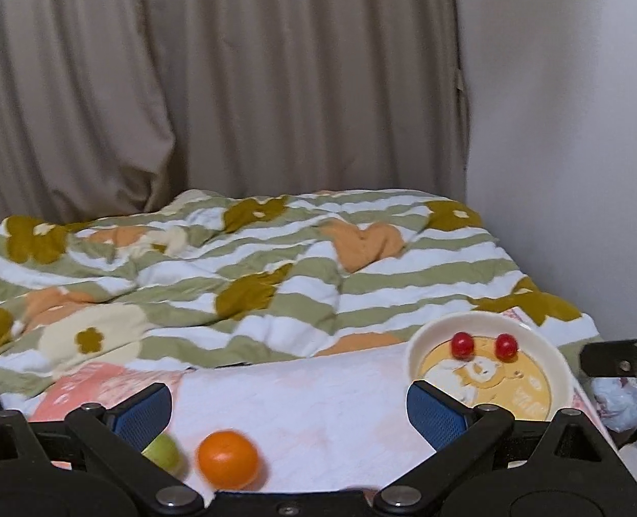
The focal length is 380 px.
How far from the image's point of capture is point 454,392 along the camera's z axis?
0.379 m

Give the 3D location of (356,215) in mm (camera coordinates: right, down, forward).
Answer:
(121, -135, 1194)

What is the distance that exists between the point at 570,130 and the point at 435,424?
98.3cm

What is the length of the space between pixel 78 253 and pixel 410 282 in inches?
36.05

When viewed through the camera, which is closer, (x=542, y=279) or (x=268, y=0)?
(x=542, y=279)

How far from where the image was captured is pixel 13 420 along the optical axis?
68mm

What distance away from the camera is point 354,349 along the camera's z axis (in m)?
0.665

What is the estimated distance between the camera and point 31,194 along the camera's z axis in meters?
1.223

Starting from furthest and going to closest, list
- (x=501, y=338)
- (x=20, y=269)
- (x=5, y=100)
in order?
(x=5, y=100) → (x=20, y=269) → (x=501, y=338)

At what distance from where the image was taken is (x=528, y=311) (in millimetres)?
616

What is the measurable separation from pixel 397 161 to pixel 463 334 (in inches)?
47.97

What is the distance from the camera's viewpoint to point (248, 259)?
992 millimetres

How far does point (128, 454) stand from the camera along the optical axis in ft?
0.221

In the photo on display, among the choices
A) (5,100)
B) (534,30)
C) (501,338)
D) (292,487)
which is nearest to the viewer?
(292,487)

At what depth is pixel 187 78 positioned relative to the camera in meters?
1.187

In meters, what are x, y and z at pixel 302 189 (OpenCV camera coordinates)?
(-0.063, -0.279, 1.518)

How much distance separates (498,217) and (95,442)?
1.348 metres

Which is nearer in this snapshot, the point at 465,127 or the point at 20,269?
the point at 20,269

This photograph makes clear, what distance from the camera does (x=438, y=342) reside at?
43.6 centimetres

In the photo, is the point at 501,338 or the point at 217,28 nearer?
the point at 501,338

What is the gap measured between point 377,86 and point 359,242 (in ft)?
2.309

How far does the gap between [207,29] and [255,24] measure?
0.545ft

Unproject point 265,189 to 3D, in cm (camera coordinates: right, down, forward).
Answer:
(-20.7, -27.8, 150.7)
